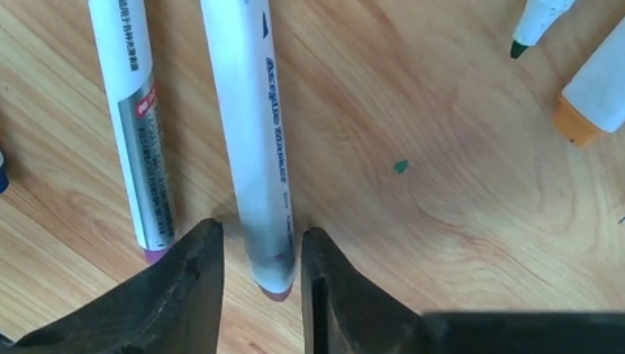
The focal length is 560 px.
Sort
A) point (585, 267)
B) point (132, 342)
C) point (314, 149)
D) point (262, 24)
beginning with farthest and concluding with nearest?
point (585, 267), point (314, 149), point (262, 24), point (132, 342)

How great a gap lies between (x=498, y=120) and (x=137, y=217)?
0.088 meters

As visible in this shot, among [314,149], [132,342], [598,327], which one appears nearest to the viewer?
[598,327]

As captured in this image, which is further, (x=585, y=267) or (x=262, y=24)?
(x=585, y=267)

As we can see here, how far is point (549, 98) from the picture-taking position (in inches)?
4.80

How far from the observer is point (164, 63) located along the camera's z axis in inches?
4.67

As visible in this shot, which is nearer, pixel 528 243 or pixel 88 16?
pixel 88 16

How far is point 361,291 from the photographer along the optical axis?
0.315 ft

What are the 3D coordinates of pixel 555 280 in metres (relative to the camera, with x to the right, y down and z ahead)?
(0.067, 0.029, 0.160)

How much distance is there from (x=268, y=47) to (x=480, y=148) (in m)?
0.055

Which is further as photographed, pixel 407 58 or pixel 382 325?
pixel 407 58

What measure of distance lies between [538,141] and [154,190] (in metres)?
0.089

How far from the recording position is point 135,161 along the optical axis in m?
0.124

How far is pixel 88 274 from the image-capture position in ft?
0.545

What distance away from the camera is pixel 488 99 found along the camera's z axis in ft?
0.403

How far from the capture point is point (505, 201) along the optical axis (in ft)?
0.464

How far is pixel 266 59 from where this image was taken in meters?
0.109

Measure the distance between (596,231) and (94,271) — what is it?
0.140 m

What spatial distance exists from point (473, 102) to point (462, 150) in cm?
1.3

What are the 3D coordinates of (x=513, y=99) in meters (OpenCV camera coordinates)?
(0.043, -0.017, 0.123)

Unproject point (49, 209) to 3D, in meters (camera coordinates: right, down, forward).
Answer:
(-0.072, 0.009, 0.148)

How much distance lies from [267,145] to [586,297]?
0.349 ft

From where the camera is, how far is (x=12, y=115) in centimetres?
12.8
